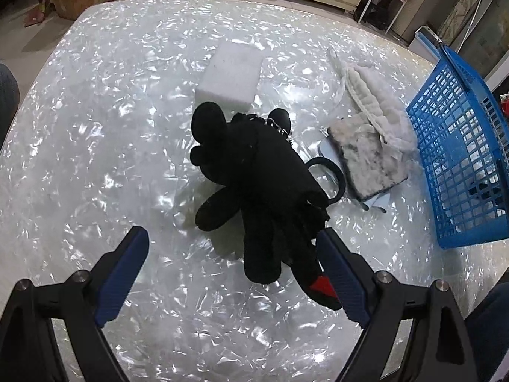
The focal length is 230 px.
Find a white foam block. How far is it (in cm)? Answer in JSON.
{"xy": [232, 74], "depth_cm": 23.5}
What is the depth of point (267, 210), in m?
0.151
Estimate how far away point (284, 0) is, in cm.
123.4
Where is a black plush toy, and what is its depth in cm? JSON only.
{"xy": [249, 155], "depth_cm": 15.5}
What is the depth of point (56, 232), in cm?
16.2
